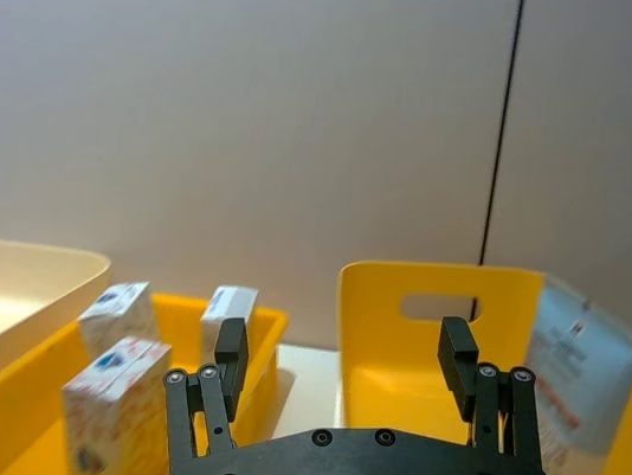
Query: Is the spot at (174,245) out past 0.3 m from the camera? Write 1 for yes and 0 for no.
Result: 1
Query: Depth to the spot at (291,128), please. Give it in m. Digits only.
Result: 0.447
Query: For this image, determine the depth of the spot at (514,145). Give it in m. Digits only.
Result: 0.413
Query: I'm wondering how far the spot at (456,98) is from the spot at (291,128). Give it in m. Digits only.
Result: 0.153
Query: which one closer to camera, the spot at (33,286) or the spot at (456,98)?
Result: spot at (456,98)
